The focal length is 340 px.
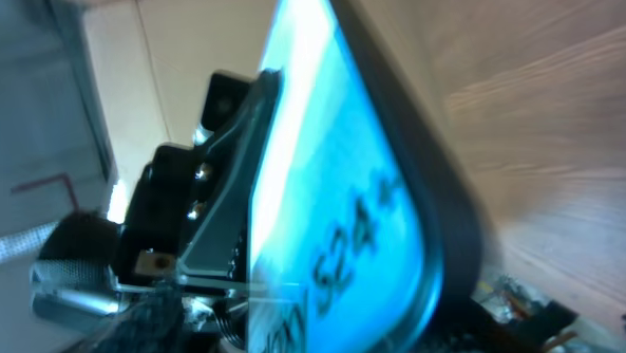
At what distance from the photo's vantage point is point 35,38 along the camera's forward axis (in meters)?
2.642

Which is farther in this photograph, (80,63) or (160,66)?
(80,63)

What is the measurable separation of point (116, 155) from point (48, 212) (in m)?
2.468

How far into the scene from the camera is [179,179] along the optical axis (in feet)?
0.534

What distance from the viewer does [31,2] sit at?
2618mm

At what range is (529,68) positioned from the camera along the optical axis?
1.693 feet

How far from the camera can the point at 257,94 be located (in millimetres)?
120

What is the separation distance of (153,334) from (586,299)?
0.685 metres

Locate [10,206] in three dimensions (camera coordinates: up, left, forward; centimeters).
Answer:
(-22.7, 227.8, 255.2)

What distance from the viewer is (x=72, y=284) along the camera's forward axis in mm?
196

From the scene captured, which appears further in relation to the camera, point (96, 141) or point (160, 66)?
point (96, 141)

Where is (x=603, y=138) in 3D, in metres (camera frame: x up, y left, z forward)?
(0.047, -0.367, 0.428)

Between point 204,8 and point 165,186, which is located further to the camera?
point 204,8

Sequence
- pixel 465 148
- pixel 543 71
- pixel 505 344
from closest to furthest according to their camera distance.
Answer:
pixel 505 344 → pixel 543 71 → pixel 465 148

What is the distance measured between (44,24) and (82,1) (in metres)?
2.570

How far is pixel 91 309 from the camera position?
20.2 cm

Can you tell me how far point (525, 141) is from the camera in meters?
0.577

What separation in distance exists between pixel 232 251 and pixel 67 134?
3189 mm

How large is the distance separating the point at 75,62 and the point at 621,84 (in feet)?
10.834

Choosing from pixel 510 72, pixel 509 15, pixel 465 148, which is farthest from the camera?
pixel 465 148

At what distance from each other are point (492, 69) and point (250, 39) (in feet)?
1.766

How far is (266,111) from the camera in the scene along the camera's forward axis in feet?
0.392

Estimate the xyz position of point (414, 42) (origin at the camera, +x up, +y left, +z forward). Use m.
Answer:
(0.335, -0.255, 0.856)
